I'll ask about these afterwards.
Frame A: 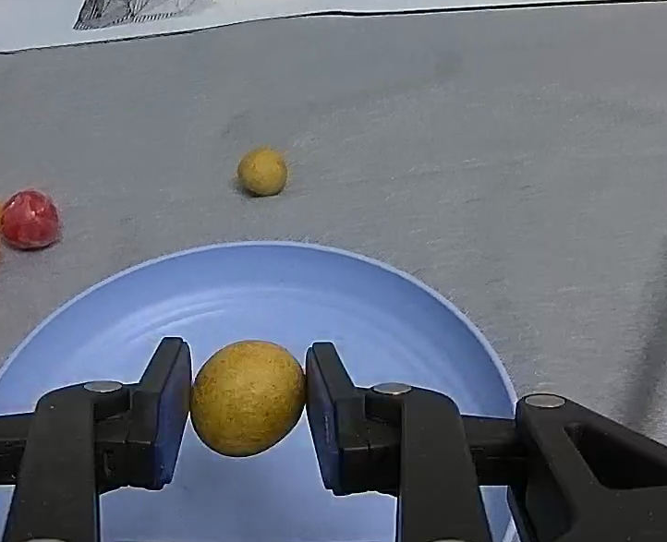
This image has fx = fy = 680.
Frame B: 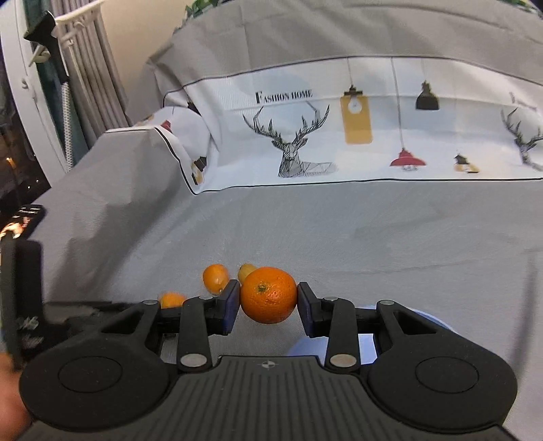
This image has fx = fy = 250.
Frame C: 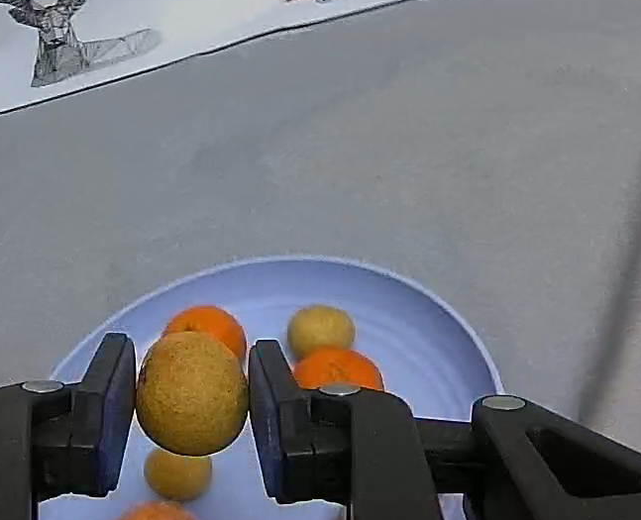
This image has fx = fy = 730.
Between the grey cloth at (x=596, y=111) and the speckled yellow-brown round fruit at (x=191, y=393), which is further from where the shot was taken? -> Seen from the camera, of the speckled yellow-brown round fruit at (x=191, y=393) and the grey cloth at (x=596, y=111) the further one is the grey cloth.
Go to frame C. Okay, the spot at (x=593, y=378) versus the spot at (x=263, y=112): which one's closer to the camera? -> Comparing the spot at (x=593, y=378) with the spot at (x=263, y=112), the nearer to the camera is the spot at (x=593, y=378).
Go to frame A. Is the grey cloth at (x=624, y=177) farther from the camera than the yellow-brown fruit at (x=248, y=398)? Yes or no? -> yes
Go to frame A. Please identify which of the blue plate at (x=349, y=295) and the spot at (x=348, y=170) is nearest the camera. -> In the comparison between the blue plate at (x=349, y=295) and the spot at (x=348, y=170), the closer to the camera is the blue plate at (x=349, y=295).
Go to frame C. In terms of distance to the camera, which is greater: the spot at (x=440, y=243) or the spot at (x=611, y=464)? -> Depth comparison of the spot at (x=440, y=243) and the spot at (x=611, y=464): the farther is the spot at (x=440, y=243).
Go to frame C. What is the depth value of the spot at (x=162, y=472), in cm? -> From the lens, the spot at (x=162, y=472) is about 28.2 cm away.
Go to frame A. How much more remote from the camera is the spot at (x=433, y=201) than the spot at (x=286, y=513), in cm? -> Taking the spot at (x=286, y=513) as the reference, the spot at (x=433, y=201) is farther away by 12.2 cm.
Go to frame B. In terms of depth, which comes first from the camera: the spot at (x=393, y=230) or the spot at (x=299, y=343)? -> Between the spot at (x=393, y=230) and the spot at (x=299, y=343), the lens is nearest to the spot at (x=299, y=343).
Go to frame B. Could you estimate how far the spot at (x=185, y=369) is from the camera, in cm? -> The spot at (x=185, y=369) has a depth from the camera of 5.4 cm.
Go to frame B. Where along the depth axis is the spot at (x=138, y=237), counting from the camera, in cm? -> The camera depth at the spot at (x=138, y=237) is 39.2 cm.
